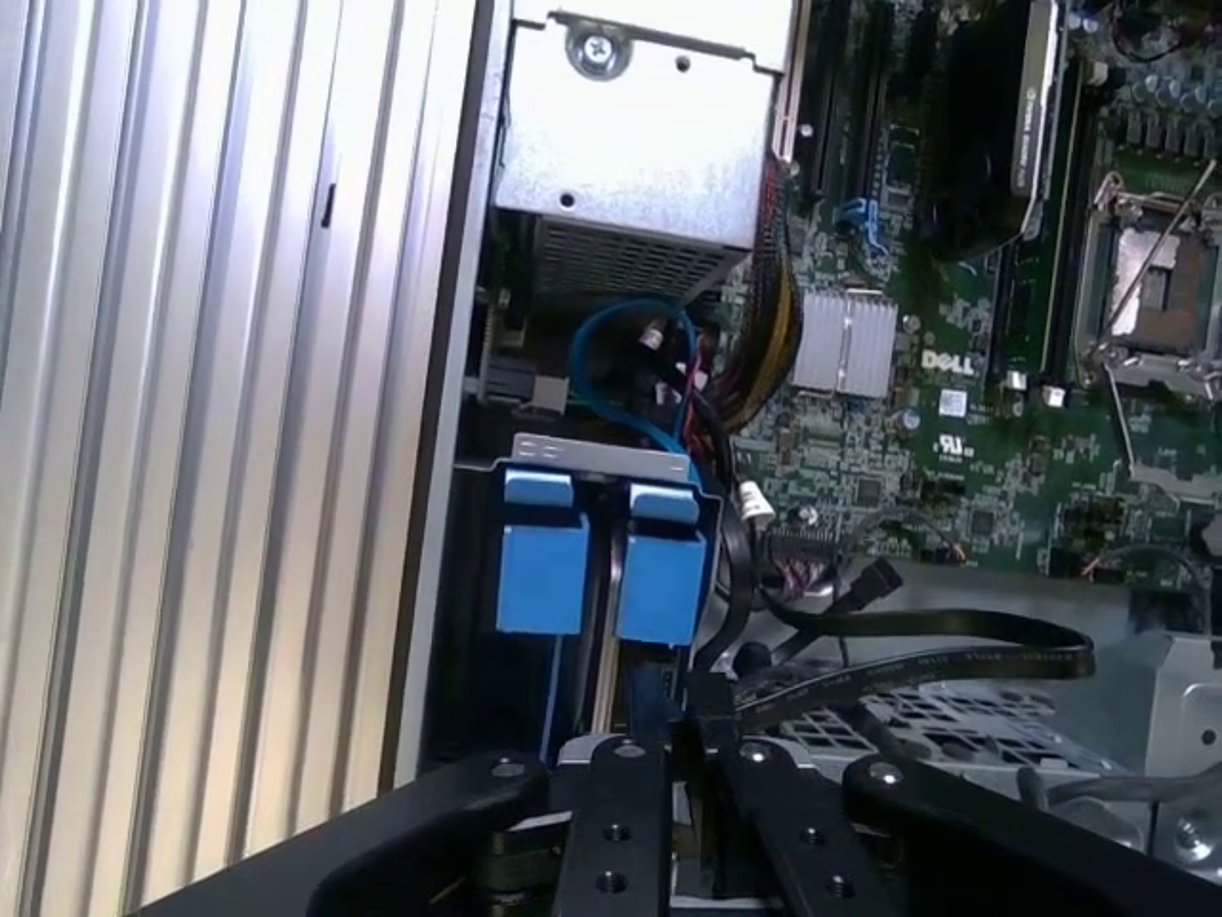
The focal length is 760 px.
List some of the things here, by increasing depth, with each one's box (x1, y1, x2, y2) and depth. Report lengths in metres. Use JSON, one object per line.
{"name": "silver metal power supply", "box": [495, 0, 792, 300], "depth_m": 0.176}
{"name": "black flat cable", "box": [737, 609, 1094, 732], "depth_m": 0.178}
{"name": "black flat cable", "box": [693, 495, 756, 671], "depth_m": 0.226}
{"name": "blue cable", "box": [569, 296, 697, 455], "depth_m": 0.248}
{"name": "corrugated metal panel", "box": [0, 0, 475, 917], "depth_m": 0.319}
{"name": "silver heatsink", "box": [792, 290, 897, 399], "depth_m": 0.326}
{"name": "green computer motherboard", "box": [737, 52, 1222, 577], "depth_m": 0.351}

